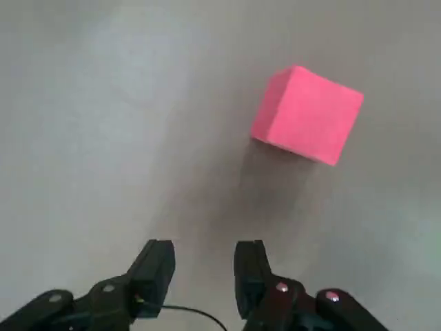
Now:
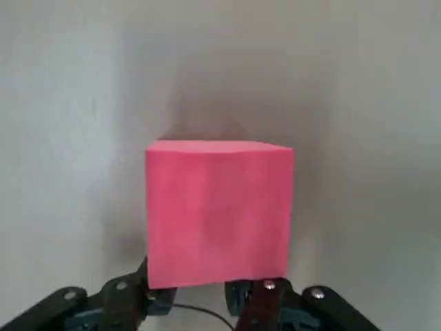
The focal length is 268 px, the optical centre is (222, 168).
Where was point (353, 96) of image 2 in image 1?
[422, 54]
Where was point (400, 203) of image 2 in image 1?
[426, 140]
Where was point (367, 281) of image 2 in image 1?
[387, 186]
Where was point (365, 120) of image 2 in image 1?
[424, 73]
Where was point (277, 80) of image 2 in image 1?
[381, 24]
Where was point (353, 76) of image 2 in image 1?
[427, 41]
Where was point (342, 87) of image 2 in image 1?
[417, 45]
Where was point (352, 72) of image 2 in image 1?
[427, 38]
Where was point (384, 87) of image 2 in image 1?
out of view
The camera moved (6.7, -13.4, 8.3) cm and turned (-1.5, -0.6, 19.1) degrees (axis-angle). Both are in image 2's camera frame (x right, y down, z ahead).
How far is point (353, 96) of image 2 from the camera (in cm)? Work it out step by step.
In image 1: (422, 54)
Lens distortion: small
Without the rotation = (422, 54) rotated by (1.5, 0.6, -19.1) degrees = (379, -16)
Disparity in y = -16 - 96 = -112 px
Pixels from centre = -16 - 168 = -184 px
Depth = (focal length × move down - pixels from centre × move ahead) / disparity = (268 × (-13.4) - (-184) × 8.3) / (-112) = (-3591.2 - (-1527.2)) / (-112) = -2064 / (-112) = 18.4 cm
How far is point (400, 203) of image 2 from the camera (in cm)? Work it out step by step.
In image 1: (426, 140)
Lens distortion: small
Without the rotation = (426, 140) rotated by (1.5, 0.6, -19.1) degrees = (410, 66)
Disparity in y = 66 - 203 = -137 px
Pixels from centre = 66 - 168 = -102 px
Depth = (focal length × move down - pixels from centre × move ahead) / disparity = (268 × (-13.4) - (-102) × 8.3) / (-137) = (-3591.2 - (-846.6)) / (-137) = -2744.6 / (-137) = 20.0 cm
